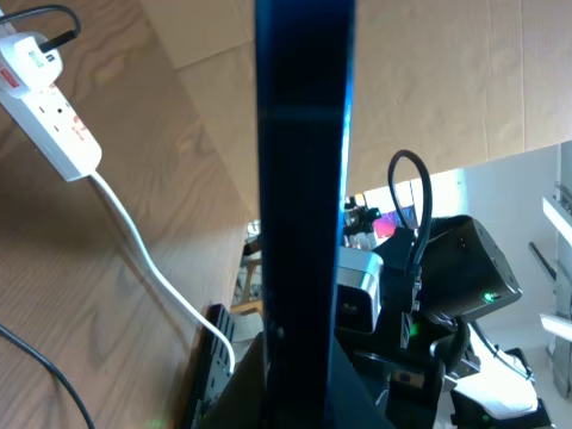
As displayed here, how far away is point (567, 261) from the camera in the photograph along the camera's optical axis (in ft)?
12.24

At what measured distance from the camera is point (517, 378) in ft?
1.29

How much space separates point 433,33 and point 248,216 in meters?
0.58

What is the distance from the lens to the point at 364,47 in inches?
28.44

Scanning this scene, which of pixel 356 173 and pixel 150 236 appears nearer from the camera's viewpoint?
pixel 150 236

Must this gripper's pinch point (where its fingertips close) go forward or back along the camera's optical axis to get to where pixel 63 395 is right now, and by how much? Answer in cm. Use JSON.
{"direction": "forward", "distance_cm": 27.8}

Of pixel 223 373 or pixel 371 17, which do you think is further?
pixel 371 17

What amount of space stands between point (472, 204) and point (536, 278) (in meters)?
1.26

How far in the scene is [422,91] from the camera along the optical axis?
29.71 inches

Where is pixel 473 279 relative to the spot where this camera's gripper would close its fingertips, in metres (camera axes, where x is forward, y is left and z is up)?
(0.142, -0.115, -0.007)

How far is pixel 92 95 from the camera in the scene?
20.90 inches

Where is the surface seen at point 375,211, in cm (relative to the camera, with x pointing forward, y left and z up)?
(275.6, -64.4, 2.1)

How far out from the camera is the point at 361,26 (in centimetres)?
70.2

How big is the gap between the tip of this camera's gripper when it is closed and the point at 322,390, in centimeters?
3.4

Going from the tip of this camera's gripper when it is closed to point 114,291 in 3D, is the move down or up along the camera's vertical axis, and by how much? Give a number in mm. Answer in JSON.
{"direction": "down", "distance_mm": 59}

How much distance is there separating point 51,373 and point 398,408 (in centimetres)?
32.5

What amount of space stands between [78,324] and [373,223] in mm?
2536

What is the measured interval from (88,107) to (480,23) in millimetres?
656

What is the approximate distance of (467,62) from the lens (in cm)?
71.2

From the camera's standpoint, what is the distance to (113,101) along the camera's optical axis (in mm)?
574

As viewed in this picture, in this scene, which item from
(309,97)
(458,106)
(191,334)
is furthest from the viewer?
(458,106)

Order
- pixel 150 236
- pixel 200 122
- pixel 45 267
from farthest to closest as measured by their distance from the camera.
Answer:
pixel 200 122
pixel 150 236
pixel 45 267

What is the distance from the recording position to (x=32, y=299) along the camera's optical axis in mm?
369

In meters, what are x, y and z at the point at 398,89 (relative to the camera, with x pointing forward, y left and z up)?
(0.760, -0.223, 0.247)

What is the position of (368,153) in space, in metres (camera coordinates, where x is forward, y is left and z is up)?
(0.852, -0.183, 0.136)

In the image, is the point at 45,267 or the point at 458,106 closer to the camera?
the point at 45,267

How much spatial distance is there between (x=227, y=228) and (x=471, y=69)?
0.58 metres
